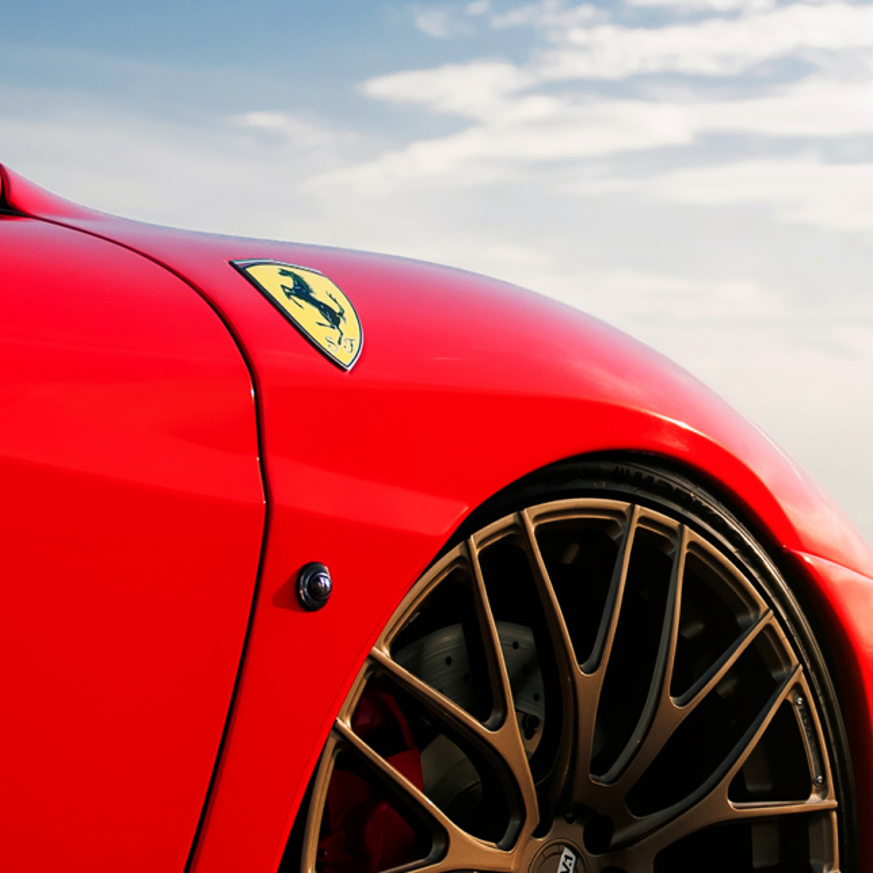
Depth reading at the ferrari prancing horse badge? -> 1.41 m.
